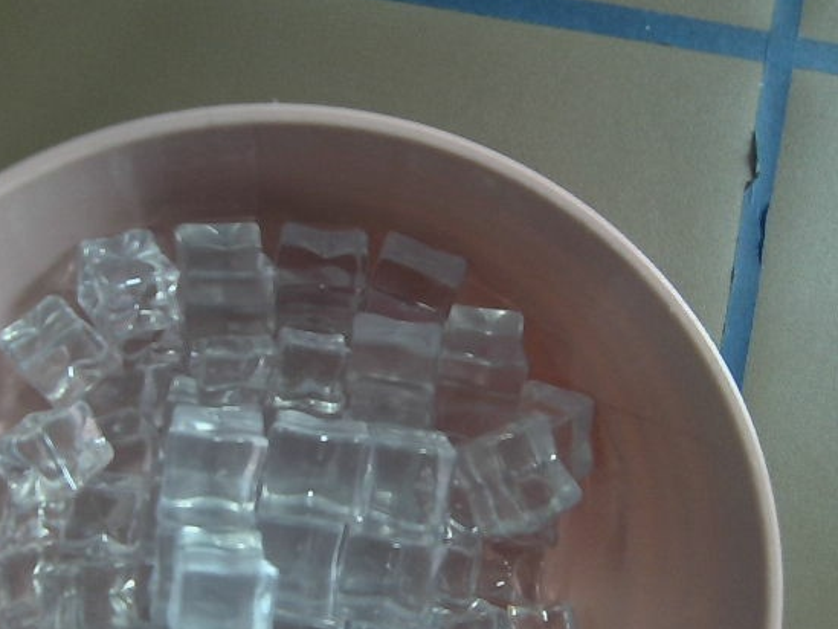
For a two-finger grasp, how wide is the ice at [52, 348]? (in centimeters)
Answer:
2.2 cm
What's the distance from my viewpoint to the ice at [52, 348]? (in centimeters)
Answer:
16.9 cm
